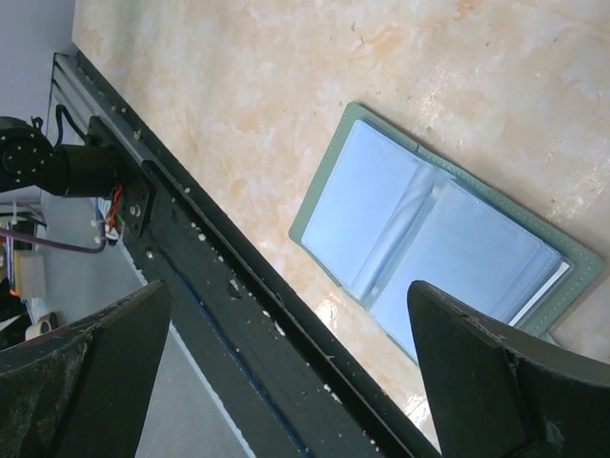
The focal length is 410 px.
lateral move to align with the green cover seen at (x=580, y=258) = right 12 centimeters
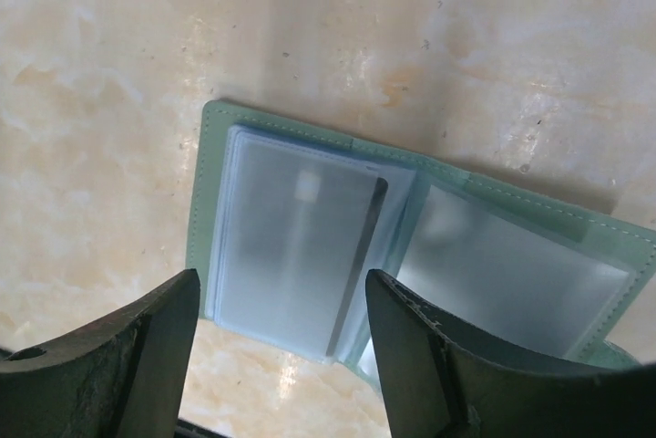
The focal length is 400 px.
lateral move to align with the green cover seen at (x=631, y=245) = right 12 centimeters
